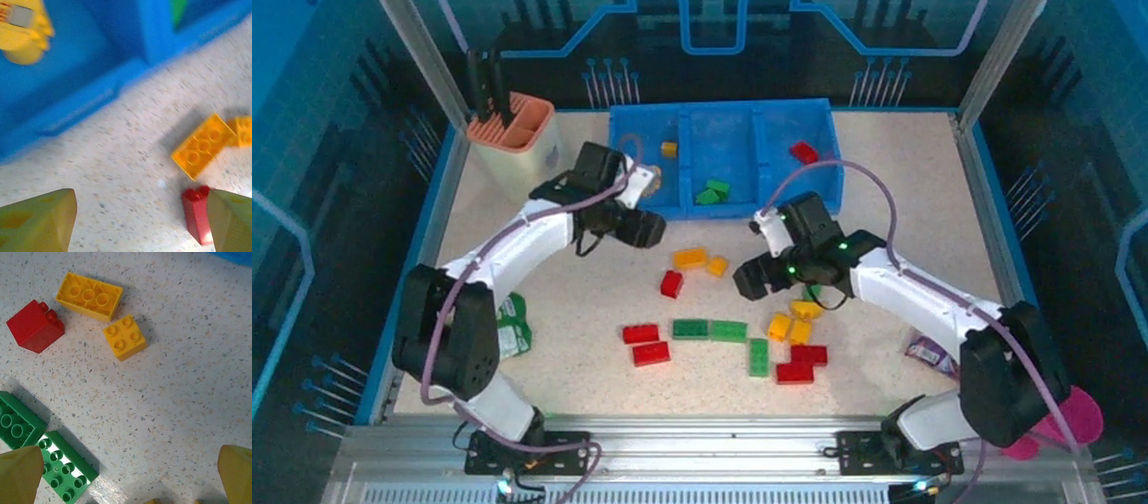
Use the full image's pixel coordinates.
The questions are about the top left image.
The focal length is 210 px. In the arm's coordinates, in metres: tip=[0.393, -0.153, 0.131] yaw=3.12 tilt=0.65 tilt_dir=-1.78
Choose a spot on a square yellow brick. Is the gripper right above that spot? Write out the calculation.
Square yellow brick: pixel (249, 130)
Where the gripper would land: (125, 178)
Offset right in the picture: about 0.124 m
Offset up in the picture: about 0.048 m
Picture right, in the arm's axes = (cos(yaw), sin(yaw)) = (cos(3.12), sin(3.12)) = (-1.000, 0.022)
Picture up, in the arm's axes = (-sin(yaw), cos(yaw)) = (-0.022, -1.000)
Move = offset right * picture right + offset up * picture up = 0.124 * (-1.000, 0.022) + 0.048 * (-0.022, -1.000) = (-0.125, -0.045) m
Target = tip + move = (0.393, -0.153) + (-0.125, -0.045) = (0.268, -0.198) m
Distance to move = sqrt((-0.125)^2 + (-0.045)^2) = 0.133 m
Lined up (within 0.02 m)? 0.133 >= 0.02, so no
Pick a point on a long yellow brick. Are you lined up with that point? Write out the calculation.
Long yellow brick: pixel (204, 145)
Where the gripper would land: (125, 178)
Offset right in the picture: about 0.075 m
Offset up in the picture: about 0.033 m
Picture right, in the arm's axes = (cos(yaw), sin(yaw)) = (cos(3.12), sin(3.12)) = (-1.000, 0.022)
Picture up, in the arm's axes = (-sin(yaw), cos(yaw)) = (-0.022, -1.000)
Move = offset right * picture right + offset up * picture up = 0.075 * (-1.000, 0.022) + 0.033 * (-0.022, -1.000) = (-0.076, -0.031) m
Target = tip + move = (0.393, -0.153) + (-0.076, -0.031) = (0.317, -0.184) m
Distance to move = sqrt((-0.076)^2 + (-0.031)^2) = 0.082 m
Lined up (within 0.02 m)? 0.082 >= 0.02, so no
